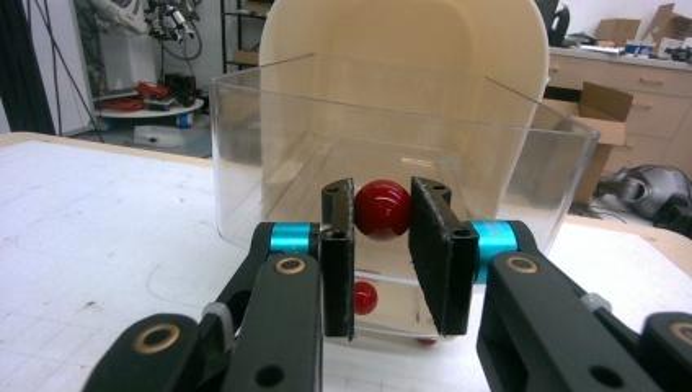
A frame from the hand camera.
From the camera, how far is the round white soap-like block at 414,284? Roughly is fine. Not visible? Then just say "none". none
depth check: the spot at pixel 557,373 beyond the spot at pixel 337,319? No.
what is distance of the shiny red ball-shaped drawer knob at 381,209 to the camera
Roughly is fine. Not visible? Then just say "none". 10 cm.
